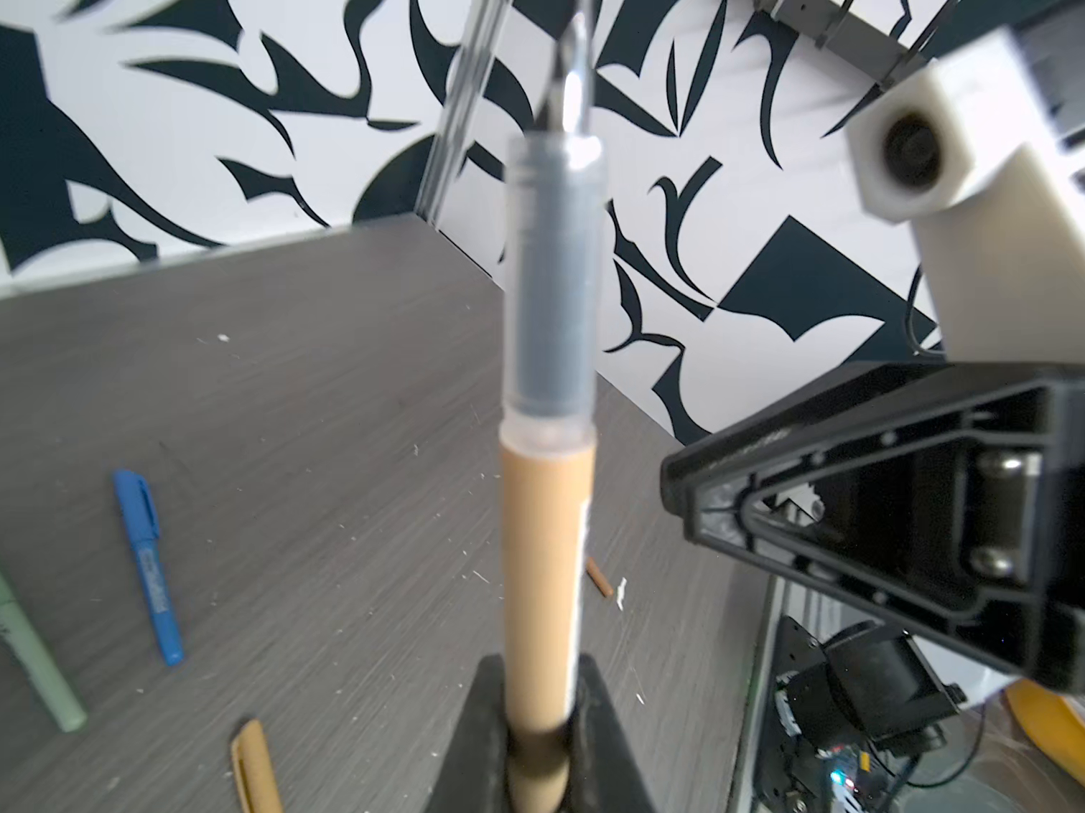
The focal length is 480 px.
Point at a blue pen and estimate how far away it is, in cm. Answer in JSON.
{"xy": [130, 486], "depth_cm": 34.1}
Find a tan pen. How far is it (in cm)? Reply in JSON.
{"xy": [537, 345], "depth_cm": 5.1}
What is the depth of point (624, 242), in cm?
69.9
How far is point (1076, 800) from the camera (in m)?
0.57
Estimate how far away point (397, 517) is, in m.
0.43
